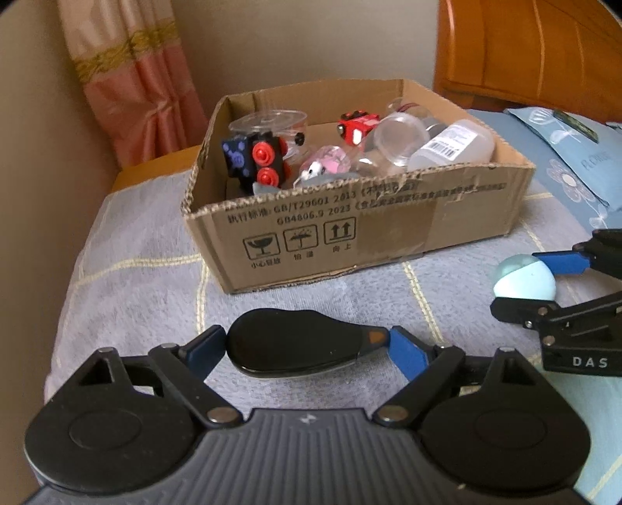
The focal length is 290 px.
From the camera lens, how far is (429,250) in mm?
207

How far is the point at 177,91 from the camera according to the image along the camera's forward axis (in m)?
0.536

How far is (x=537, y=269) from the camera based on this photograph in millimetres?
160

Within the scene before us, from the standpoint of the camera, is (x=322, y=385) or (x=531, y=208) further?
(x=531, y=208)

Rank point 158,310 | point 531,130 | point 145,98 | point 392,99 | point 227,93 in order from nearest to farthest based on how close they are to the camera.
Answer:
point 158,310
point 392,99
point 145,98
point 531,130
point 227,93

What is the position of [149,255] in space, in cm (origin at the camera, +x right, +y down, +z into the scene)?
(-13.9, -0.5, 22.8)

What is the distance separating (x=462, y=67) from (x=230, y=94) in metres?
0.675

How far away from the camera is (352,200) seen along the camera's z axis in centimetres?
15.7

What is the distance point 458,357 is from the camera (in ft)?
0.279

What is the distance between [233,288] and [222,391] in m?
0.071

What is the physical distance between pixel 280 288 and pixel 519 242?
217 millimetres

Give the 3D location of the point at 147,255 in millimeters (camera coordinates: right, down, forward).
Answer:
(-141, -5, 228)

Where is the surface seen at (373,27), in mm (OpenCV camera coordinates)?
(193, -687, 630)

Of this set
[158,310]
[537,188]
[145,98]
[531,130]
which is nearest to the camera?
[158,310]

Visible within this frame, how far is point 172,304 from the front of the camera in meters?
0.197

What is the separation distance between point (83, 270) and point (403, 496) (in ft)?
1.017

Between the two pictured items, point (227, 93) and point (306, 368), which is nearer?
point (306, 368)

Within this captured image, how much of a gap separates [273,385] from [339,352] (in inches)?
2.21

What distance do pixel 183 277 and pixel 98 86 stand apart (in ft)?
1.689

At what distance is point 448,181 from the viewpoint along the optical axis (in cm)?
15.8

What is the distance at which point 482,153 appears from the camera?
0.603 feet

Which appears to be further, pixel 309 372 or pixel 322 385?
pixel 322 385

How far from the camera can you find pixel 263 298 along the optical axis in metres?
0.198
